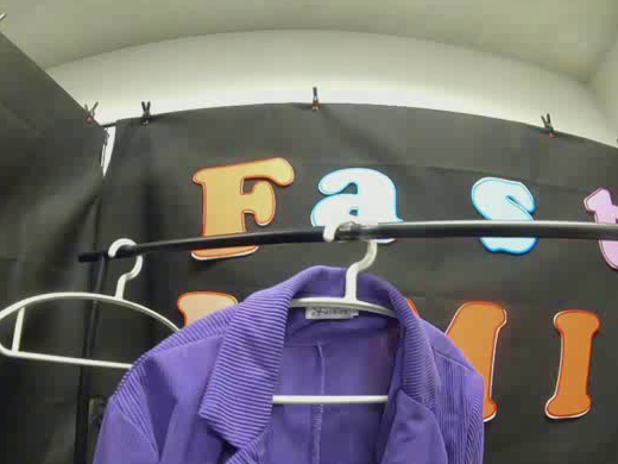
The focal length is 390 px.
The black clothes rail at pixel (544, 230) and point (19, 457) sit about 100.5 cm from each other.
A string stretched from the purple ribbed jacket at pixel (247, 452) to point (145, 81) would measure 157.4 cm.
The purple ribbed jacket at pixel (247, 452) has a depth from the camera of 21.8 cm.
